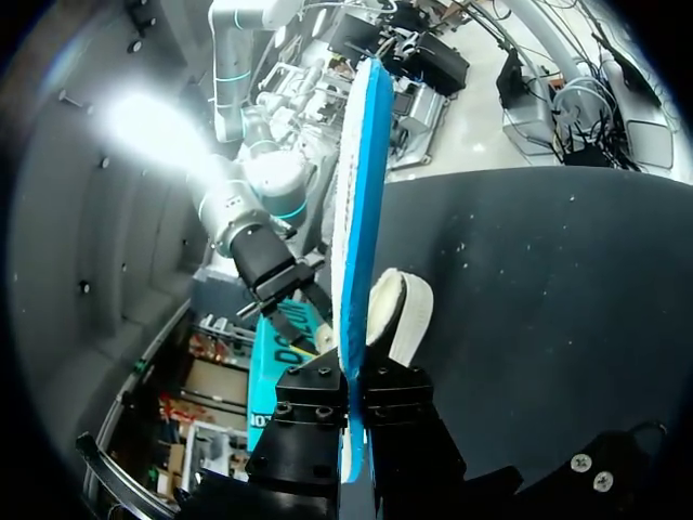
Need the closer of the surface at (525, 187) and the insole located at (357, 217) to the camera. Closer: the insole located at (357, 217)
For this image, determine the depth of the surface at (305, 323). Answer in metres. I'd estimate 0.611 m.
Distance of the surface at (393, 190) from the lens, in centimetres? Somewhere near 44.8 cm.
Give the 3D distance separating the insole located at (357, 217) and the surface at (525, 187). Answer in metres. It comes to 0.214 m.
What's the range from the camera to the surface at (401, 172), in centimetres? That's 204.4 cm.
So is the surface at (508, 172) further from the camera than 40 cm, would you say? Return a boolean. False
